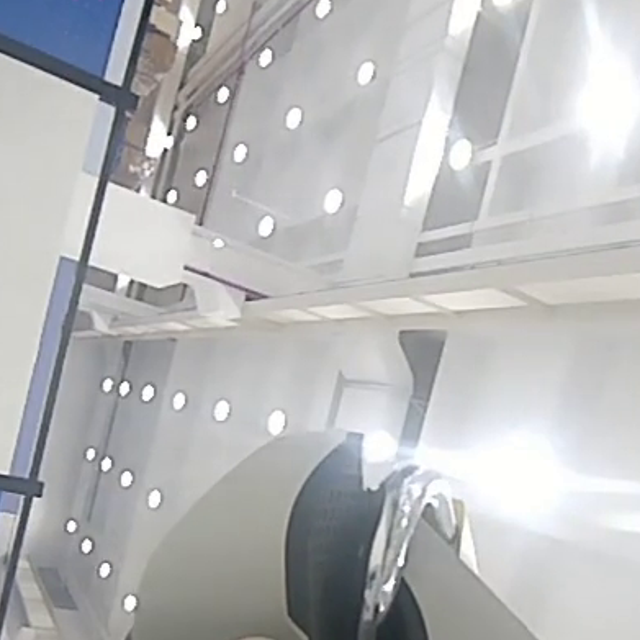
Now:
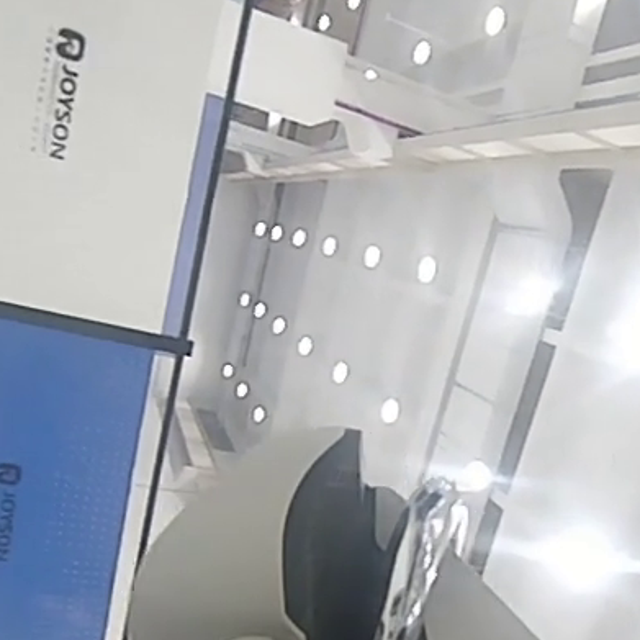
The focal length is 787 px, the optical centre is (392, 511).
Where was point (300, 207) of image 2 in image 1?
[148, 364]
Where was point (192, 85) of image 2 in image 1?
[47, 243]
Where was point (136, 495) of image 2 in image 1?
out of view
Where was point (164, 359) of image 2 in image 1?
[10, 505]
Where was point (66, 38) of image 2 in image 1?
out of view
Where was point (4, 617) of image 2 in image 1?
out of view
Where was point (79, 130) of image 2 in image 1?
out of view
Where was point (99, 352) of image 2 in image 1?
out of view
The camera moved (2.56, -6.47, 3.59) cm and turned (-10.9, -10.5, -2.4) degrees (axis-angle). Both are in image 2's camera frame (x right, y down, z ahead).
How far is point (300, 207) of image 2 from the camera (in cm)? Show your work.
Match in image 1: (148, 364)
Lens distortion: small
Without the rotation = (148, 364) rotated by (10.9, 10.5, 2.4) degrees = (300, 203)
Shift in y = 203 − 207 = -4 px, too small to triangulate
Depth by eye ≈ 1054.1 cm
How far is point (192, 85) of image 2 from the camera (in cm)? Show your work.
Match in image 1: (47, 243)
Lens distortion: too large to triangulate
Depth by eye ≈ 265.5 cm
